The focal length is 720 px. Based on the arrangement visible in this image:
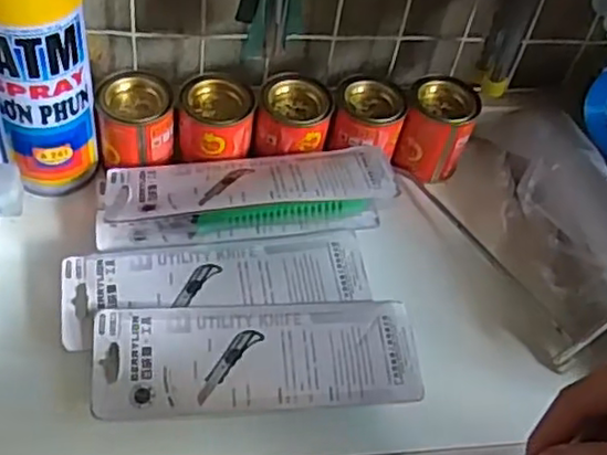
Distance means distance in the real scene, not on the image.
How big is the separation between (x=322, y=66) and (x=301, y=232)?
0.543ft

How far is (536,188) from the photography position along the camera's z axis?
55.2 centimetres

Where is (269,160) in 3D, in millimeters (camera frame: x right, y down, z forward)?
(-25, -48, 517)

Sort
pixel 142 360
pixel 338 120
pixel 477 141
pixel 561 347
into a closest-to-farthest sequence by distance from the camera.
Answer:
pixel 142 360 < pixel 561 347 < pixel 338 120 < pixel 477 141

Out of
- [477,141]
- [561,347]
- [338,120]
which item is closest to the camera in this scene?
[561,347]

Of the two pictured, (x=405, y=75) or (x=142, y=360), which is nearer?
(x=142, y=360)

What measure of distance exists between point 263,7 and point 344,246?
0.549 ft

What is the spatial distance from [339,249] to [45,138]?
0.217 meters

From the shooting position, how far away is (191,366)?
432 mm

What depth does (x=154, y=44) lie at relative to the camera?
57.2 centimetres

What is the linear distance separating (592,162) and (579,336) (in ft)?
0.417

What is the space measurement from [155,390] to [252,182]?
152 millimetres

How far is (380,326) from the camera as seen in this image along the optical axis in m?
0.461

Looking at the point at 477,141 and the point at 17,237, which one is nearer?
the point at 17,237

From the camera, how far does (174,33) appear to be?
21.93 inches

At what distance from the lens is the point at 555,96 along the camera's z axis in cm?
64.3

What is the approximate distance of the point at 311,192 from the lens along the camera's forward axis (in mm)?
478

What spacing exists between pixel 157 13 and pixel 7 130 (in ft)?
0.482

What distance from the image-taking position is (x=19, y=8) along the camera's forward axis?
1.326 feet

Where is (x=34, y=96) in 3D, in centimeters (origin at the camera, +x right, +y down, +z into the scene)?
(-16.9, -8.2, 44.5)

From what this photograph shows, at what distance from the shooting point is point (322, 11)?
22.18 inches

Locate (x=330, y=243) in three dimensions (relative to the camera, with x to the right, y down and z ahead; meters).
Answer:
(0.018, 0.011, 0.494)

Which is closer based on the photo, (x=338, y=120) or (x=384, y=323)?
(x=384, y=323)
